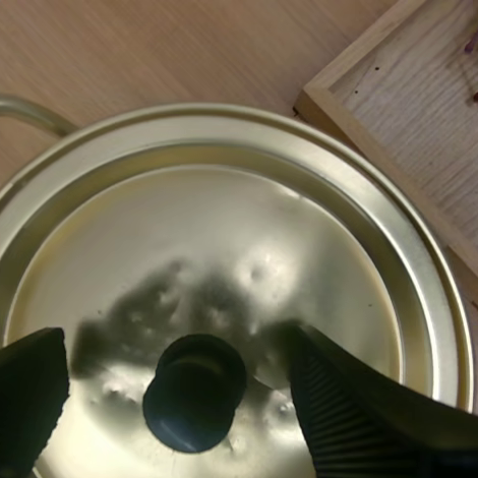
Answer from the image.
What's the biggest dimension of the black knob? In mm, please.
33
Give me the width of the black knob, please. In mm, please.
23
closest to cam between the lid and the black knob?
black knob
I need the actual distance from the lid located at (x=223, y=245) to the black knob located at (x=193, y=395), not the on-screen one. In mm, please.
49
